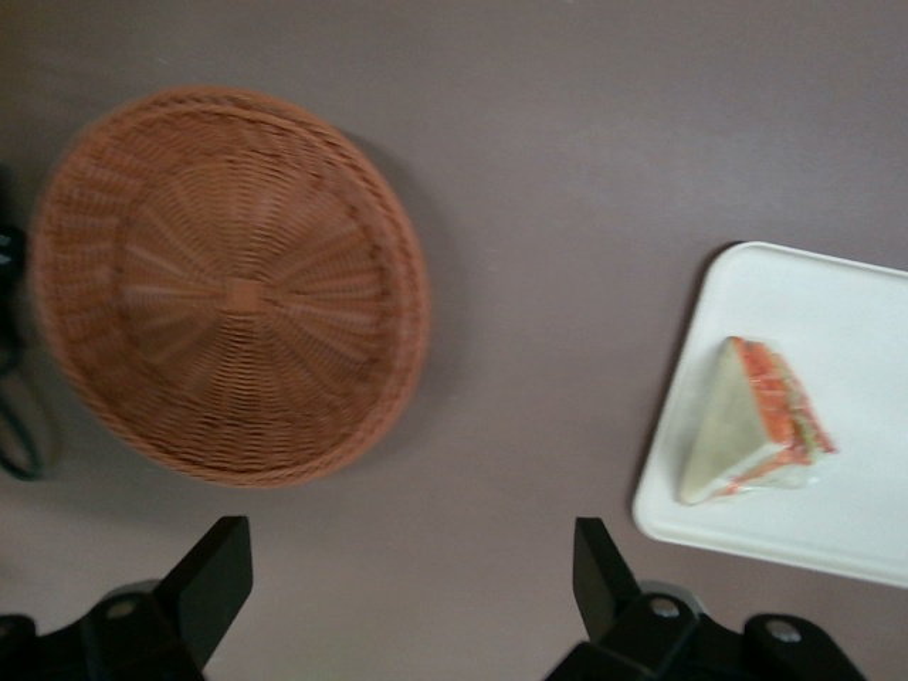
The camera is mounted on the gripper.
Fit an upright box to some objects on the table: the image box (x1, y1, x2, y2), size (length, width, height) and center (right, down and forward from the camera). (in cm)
1. brown wicker basket: [31, 88, 428, 487], [28.3, 28.1, 5.9], [-16.2, -3.3, 42.5] cm

